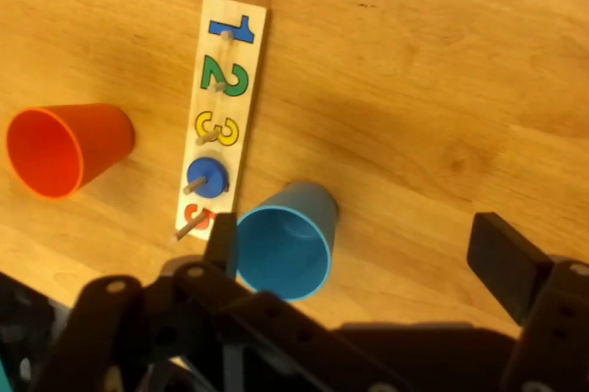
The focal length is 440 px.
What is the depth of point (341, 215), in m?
0.380
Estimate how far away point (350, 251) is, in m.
0.388
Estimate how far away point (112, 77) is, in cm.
40.8
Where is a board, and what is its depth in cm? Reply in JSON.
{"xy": [231, 31], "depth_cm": 34.8}
